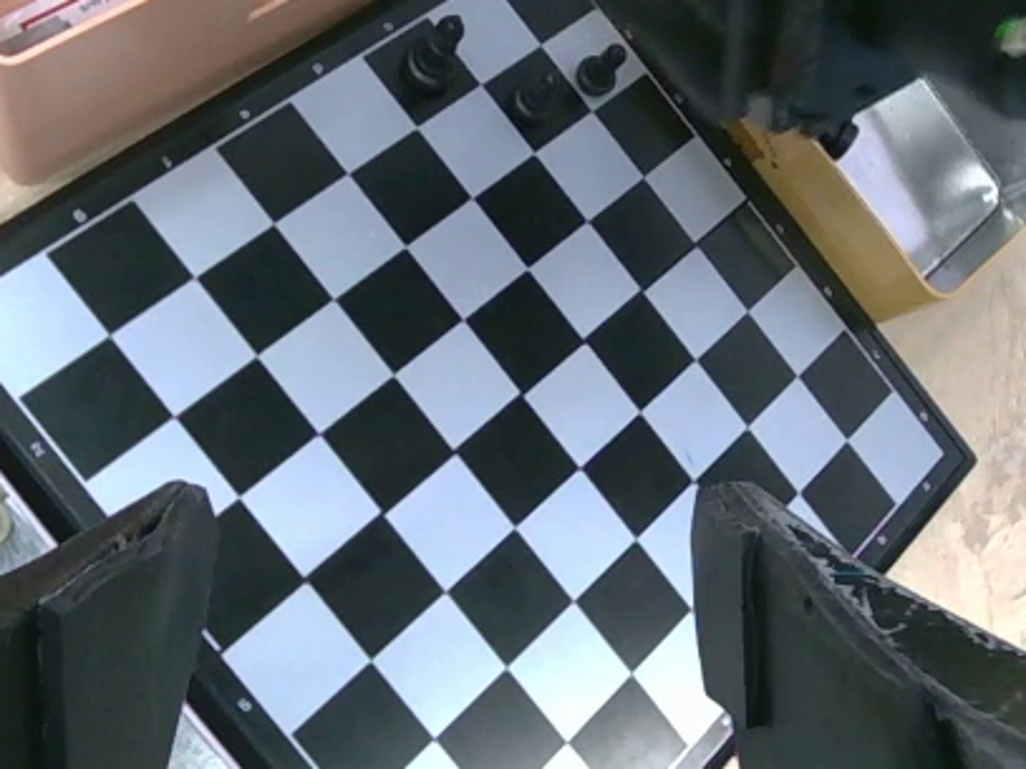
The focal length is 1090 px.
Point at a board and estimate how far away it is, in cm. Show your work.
Location: (442, 318)
Edges: (209, 105), (721, 758)
Size in the image = sqrt((721 - 209)^2 + (758 - 105)^2) = 830 px
Real size ≈ 27.8 cm
Distance = focal length * real size / size in the image = 1090 * 27.8 / 830 = 36.5 cm
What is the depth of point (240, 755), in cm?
31.5
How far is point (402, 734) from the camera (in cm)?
33.2
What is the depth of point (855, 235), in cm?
41.3
